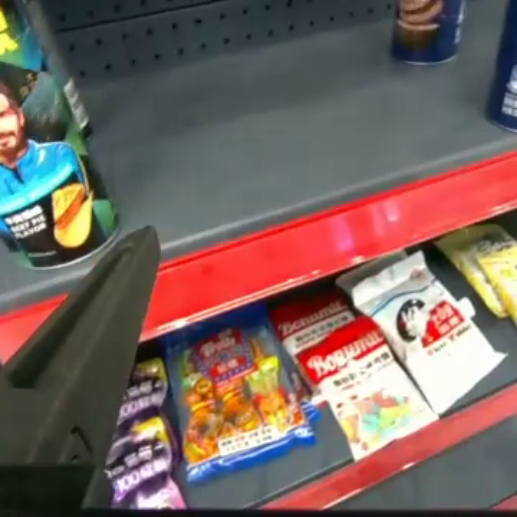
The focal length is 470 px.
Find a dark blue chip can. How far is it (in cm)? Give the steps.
Position in the image: (435, 29)
Endpoints: (394, 32), (460, 32)
Span in the image = 460 − 394 = 66 px
Actual span ≈ 6.0 cm
Distance = focal length × actual span / span in the image = 470 × 6.0 / 66 = 42.7 cm
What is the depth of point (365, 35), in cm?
51.1
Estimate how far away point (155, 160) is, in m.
0.355
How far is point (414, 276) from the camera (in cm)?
73.6
